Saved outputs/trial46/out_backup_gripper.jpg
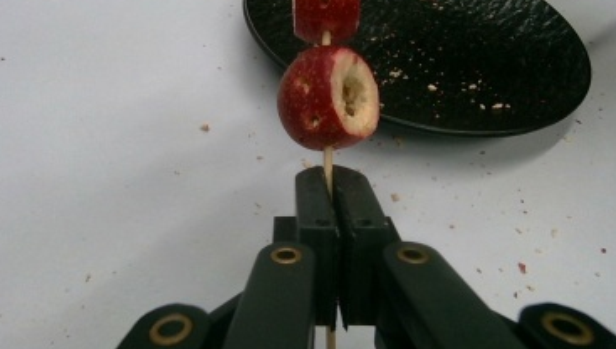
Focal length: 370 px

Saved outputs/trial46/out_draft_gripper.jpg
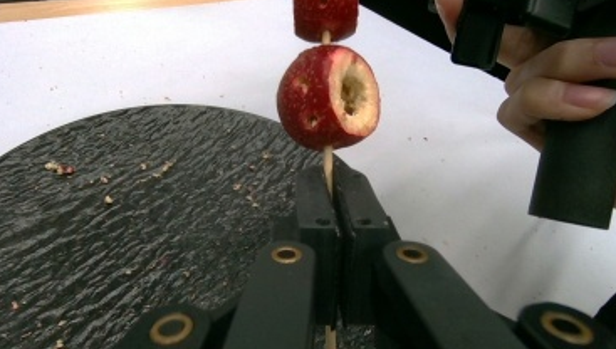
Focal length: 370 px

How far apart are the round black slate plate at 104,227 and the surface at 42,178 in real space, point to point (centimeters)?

roughly 4 centimeters

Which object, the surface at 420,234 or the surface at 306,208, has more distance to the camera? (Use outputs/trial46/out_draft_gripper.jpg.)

the surface at 420,234

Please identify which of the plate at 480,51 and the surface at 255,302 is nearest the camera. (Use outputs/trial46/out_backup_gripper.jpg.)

the surface at 255,302

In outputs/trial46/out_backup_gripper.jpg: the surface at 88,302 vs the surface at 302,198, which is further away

the surface at 88,302

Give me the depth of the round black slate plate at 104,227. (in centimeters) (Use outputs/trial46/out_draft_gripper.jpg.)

roughly 17 centimeters

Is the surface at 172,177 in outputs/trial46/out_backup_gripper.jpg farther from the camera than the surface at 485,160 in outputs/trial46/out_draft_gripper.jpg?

no

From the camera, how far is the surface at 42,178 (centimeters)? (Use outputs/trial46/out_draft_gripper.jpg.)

roughly 18 centimeters

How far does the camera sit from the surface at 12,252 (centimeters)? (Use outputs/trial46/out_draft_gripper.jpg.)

roughly 15 centimeters

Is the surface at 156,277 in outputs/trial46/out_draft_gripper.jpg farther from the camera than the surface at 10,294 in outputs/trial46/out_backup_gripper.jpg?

yes

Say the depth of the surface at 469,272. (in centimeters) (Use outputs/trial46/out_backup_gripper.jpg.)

roughly 15 centimeters

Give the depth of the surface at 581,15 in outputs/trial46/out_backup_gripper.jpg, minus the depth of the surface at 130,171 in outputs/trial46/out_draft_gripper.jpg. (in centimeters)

11 centimeters

